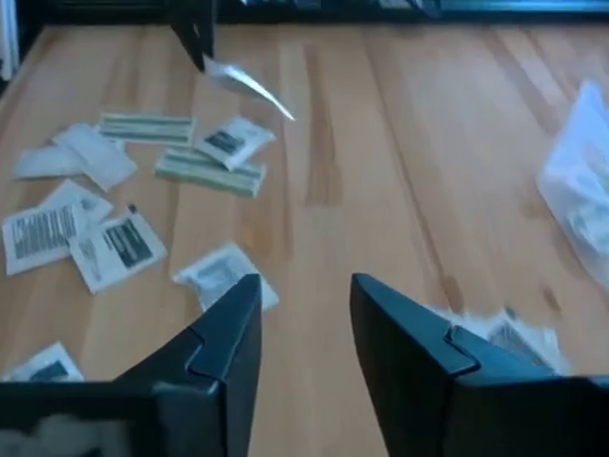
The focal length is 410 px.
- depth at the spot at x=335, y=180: 34.1 centimetres
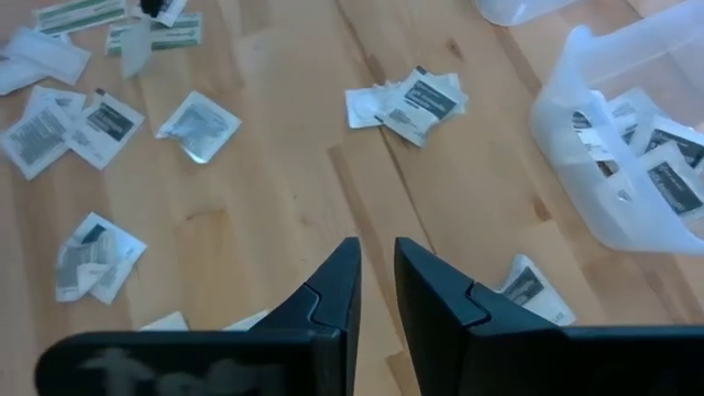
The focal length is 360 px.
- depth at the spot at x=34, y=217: 28.5 centimetres
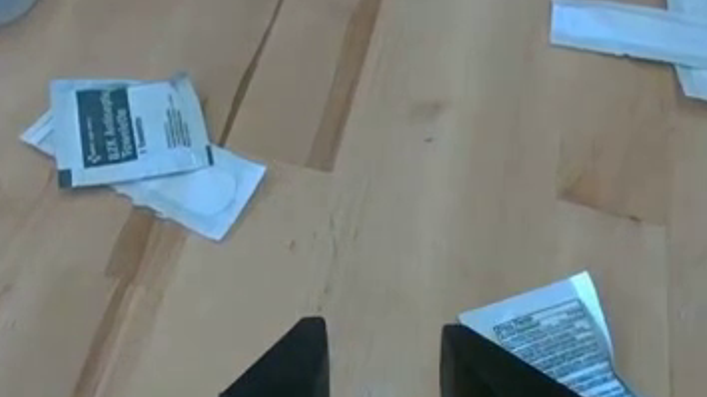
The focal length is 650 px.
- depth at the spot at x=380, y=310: 22.2 centimetres
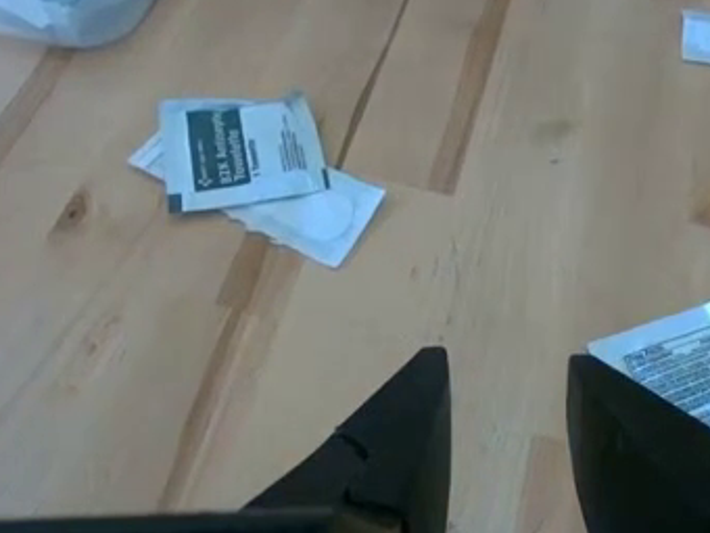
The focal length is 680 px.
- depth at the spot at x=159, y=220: 24.9 centimetres
